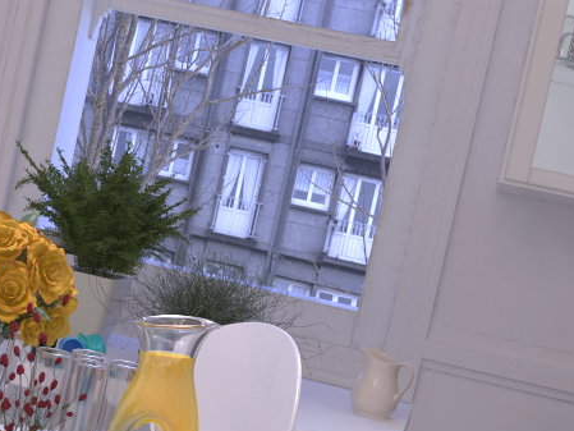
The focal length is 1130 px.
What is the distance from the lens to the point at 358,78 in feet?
21.9

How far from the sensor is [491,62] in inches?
128

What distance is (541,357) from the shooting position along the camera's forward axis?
10.5 feet

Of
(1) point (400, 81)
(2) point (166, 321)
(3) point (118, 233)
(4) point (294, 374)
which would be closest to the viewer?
(2) point (166, 321)

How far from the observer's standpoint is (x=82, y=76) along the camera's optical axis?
3.61 meters

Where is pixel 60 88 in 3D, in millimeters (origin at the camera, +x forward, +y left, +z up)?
(3497, 693, 387)

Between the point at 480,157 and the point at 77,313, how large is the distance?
4.03ft

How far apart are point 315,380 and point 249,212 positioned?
3503 millimetres

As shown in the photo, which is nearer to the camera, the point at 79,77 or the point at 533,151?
the point at 533,151

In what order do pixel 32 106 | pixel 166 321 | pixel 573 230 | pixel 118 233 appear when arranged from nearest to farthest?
pixel 166 321, pixel 118 233, pixel 573 230, pixel 32 106

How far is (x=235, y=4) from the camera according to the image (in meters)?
3.53

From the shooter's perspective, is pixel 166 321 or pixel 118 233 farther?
pixel 118 233

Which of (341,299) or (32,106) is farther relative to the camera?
(341,299)

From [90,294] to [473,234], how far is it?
1.12 metres

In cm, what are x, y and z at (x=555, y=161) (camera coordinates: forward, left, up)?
(283, -67, 13)

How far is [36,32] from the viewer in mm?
3477

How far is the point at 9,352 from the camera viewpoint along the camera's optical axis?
1.47 metres

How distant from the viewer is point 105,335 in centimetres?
289

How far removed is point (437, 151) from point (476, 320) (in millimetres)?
497

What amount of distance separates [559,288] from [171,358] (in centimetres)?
204

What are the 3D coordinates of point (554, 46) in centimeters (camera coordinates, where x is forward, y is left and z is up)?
(284, -66, 42)

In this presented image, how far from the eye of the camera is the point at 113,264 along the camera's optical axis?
9.37 ft

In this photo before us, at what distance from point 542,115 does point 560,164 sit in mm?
129
